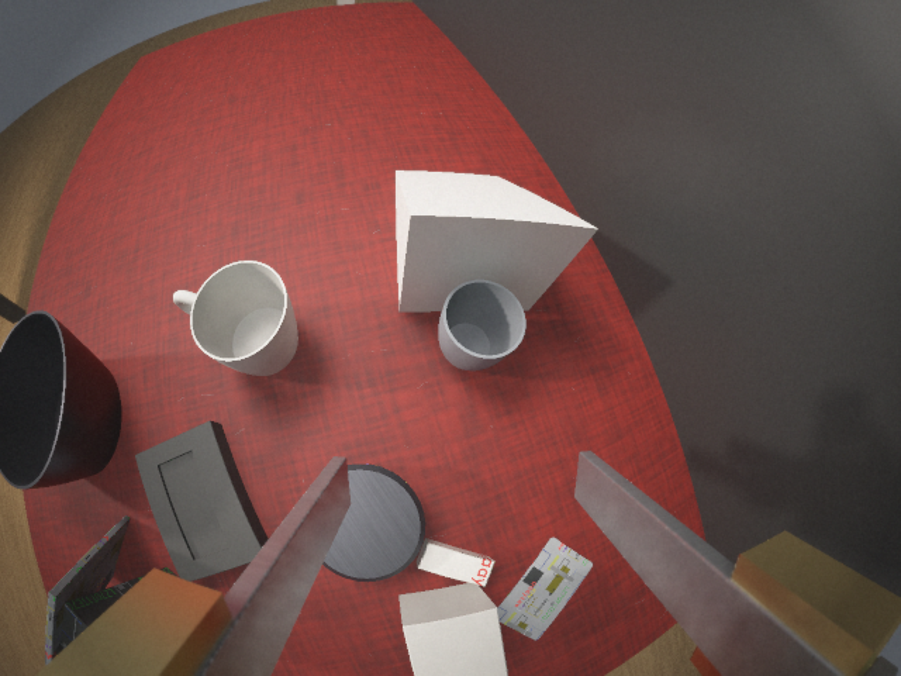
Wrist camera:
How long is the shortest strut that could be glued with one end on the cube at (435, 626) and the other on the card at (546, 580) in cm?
Approximately 0.9 centimetres
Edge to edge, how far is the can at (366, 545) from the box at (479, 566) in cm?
Approximately 0.6 centimetres
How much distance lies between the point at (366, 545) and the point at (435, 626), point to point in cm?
Approximately 7.0 centimetres
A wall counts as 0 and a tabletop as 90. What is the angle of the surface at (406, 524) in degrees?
Approximately 90 degrees
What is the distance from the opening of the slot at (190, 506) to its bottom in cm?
Approximately 0.4 centimetres
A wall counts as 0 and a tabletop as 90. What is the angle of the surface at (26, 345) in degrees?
Approximately 8 degrees
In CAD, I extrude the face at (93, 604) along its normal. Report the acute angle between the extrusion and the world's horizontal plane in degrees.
Approximately 0 degrees
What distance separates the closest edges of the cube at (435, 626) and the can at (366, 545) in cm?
Approximately 2.6 centimetres
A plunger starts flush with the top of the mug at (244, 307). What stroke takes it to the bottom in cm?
Approximately 6.3 centimetres
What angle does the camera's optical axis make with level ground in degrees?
Approximately 67 degrees
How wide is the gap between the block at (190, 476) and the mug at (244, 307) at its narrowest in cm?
Approximately 4.5 centimetres
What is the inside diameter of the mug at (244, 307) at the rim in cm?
Approximately 7.2 centimetres
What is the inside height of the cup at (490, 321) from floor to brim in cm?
Approximately 5.7 centimetres
